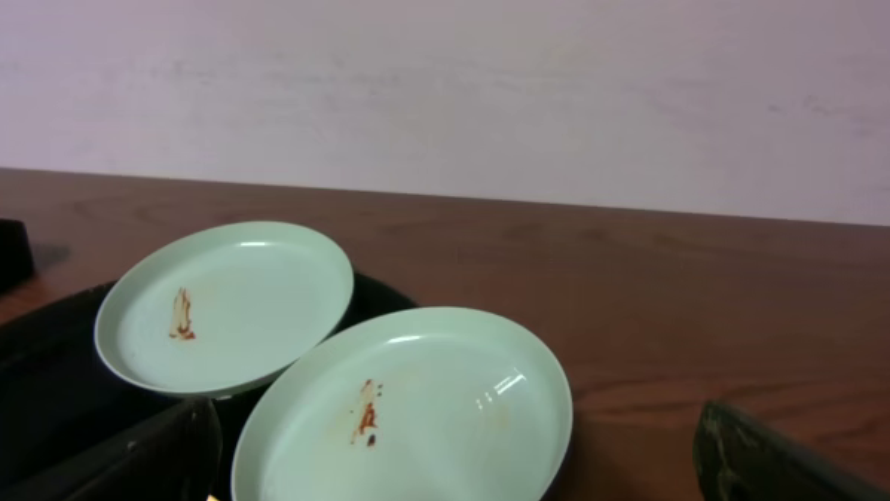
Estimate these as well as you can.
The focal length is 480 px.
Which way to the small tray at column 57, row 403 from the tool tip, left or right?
Left
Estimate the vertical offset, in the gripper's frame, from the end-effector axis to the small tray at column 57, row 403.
Down: 14.5 centimetres
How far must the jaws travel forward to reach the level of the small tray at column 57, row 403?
17.8 centimetres
